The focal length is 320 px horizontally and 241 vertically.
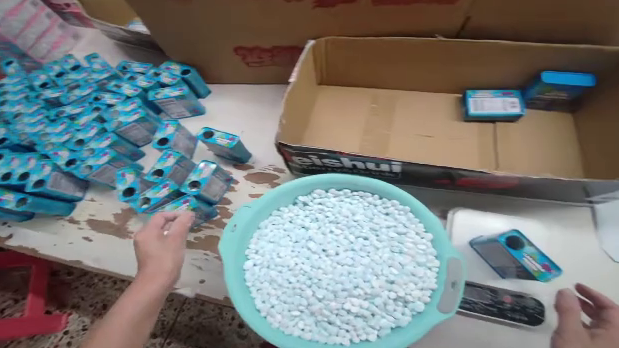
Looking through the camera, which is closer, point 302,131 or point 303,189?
point 303,189

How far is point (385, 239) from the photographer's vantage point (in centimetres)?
46.7

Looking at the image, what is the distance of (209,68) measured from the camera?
648 mm

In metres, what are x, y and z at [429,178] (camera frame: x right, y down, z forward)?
(0.184, 0.007, 0.493)

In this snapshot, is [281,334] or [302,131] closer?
[281,334]

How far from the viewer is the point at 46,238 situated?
0.60 m

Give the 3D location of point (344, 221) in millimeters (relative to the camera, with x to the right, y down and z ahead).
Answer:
(54, 97, 507)

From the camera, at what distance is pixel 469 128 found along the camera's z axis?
62.4 centimetres

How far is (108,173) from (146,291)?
0.34 meters

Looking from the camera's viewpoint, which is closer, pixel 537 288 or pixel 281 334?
pixel 281 334

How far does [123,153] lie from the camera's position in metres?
0.61

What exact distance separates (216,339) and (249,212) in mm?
911

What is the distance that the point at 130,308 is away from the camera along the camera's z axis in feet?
1.11

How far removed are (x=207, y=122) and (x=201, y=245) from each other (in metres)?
0.33

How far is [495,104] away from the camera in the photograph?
1.972 feet

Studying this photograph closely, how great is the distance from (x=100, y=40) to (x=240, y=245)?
847 millimetres

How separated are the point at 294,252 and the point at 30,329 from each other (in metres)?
1.18

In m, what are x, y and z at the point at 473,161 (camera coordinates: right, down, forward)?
(0.304, -0.033, 0.591)

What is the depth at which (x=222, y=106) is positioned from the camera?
2.294ft

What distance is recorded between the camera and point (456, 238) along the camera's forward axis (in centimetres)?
51.2

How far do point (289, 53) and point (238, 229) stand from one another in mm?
449

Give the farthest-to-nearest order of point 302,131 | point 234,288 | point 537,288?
1. point 302,131
2. point 537,288
3. point 234,288

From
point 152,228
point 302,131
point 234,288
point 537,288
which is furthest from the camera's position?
point 302,131
